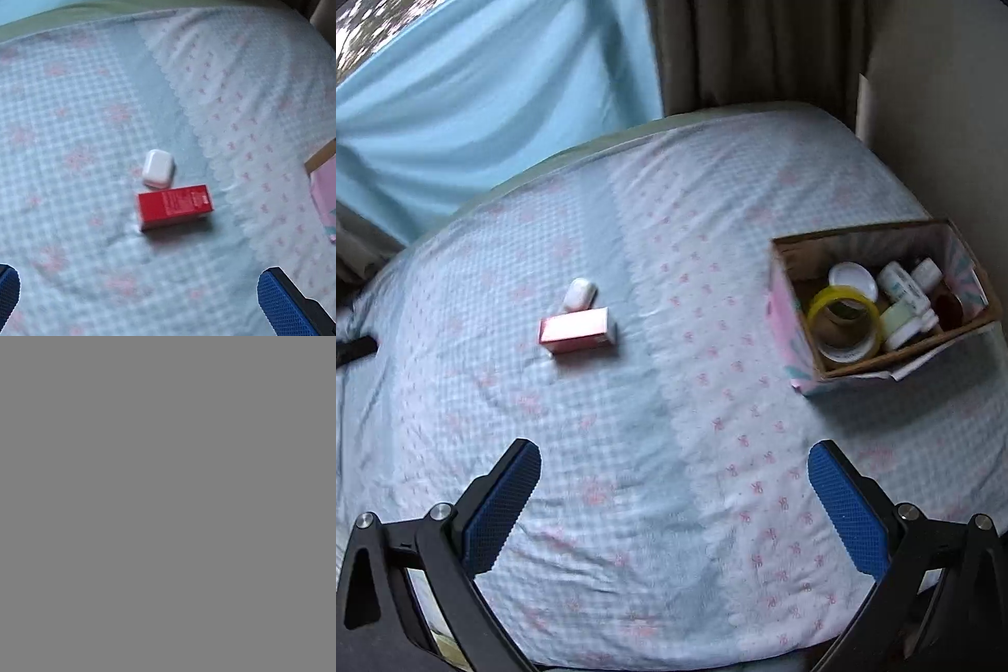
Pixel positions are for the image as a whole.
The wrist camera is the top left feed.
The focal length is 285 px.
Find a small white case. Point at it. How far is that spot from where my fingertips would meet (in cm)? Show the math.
Where the fingertips would meet: pixel (138, 263), depth ≈ 13.1 cm
Small white case: pixel (157, 168), depth ≈ 42.3 cm
Forward = object depth − fingertip depth = 42.3 − 13.1 = 29.2 cm
Right of the fingertips ≈ 2.7 cm
Down from the fingertips ≈ -6.7 cm
Distance = √(forward² + right² + down²) = √(29.2² + 2.7² + (-6.7)²) = 30.1 cm
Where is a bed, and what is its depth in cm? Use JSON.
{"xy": [56, 136], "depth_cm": 43.8}
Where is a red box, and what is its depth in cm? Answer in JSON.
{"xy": [174, 204], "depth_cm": 37.9}
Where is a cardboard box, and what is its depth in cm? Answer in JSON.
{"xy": [330, 187], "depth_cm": 40.4}
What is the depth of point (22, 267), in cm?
36.1
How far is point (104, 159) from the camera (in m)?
0.43
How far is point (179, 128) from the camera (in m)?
0.47
